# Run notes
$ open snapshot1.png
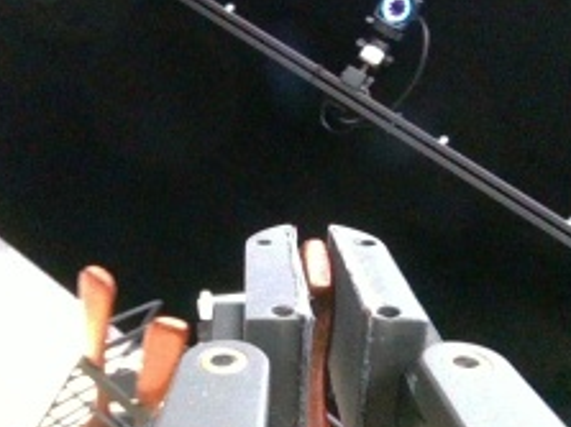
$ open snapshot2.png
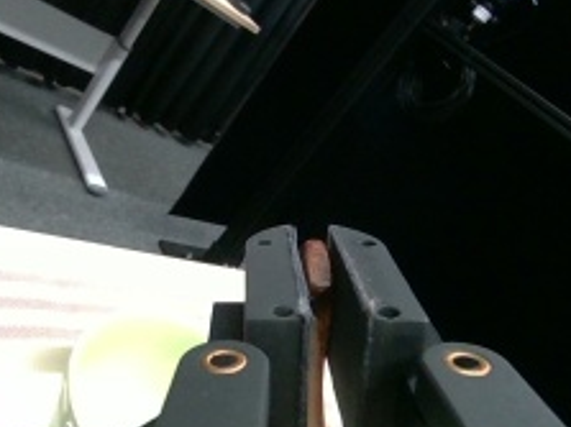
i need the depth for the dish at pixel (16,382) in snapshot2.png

Relative to the camera, the dish at pixel (16,382) in snapshot2.png sits at a depth of 0.28 metres.

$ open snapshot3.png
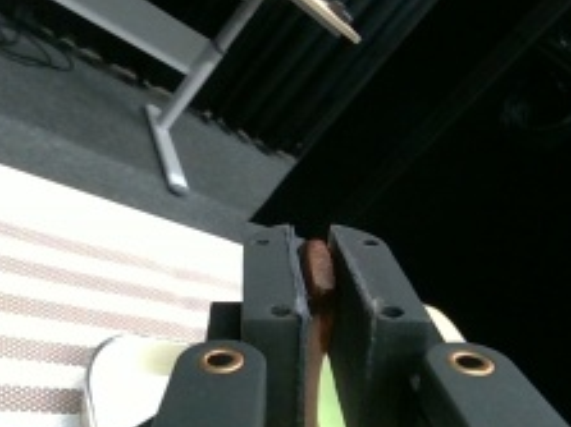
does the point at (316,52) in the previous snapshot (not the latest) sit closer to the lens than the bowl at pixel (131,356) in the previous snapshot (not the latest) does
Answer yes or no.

No.

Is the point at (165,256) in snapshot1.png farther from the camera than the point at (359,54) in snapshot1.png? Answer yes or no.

Yes.

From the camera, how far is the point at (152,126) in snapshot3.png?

From where the picture was taken, the point at (152,126) in snapshot3.png is about 2.10 metres away.

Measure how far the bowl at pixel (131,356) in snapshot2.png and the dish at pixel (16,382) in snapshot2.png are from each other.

The distance separating the bowl at pixel (131,356) in snapshot2.png and the dish at pixel (16,382) in snapshot2.png is roughly 0.06 metres.

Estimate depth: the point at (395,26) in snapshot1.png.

From the lens, the point at (395,26) in snapshot1.png is about 1.18 metres away.

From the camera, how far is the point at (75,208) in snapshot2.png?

Along the camera's viewing axis, the point at (75,208) in snapshot2.png is 1.73 metres out.

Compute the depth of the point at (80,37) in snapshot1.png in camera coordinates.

Relative to the camera, the point at (80,37) in snapshot1.png sits at a depth of 1.42 metres.

